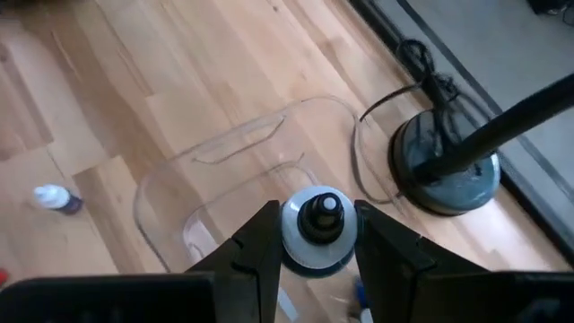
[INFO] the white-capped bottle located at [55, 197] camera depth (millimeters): 219
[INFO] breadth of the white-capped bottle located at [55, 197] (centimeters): 1.8
